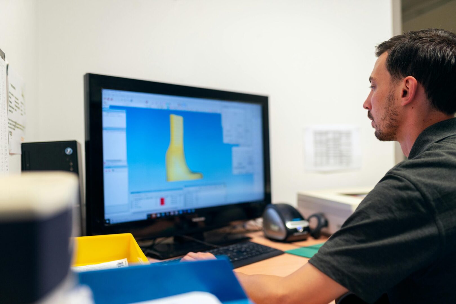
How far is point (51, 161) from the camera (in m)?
0.806
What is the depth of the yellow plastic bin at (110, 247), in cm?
57.9
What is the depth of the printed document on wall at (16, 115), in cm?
80.2
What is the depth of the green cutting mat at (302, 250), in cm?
101.8
